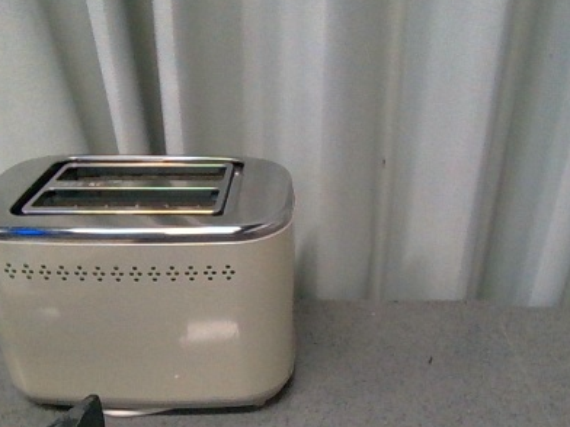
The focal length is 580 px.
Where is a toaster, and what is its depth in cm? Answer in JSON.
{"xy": [138, 273], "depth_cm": 42.1}
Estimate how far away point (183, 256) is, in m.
0.413
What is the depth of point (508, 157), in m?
0.621
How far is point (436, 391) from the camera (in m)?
0.529
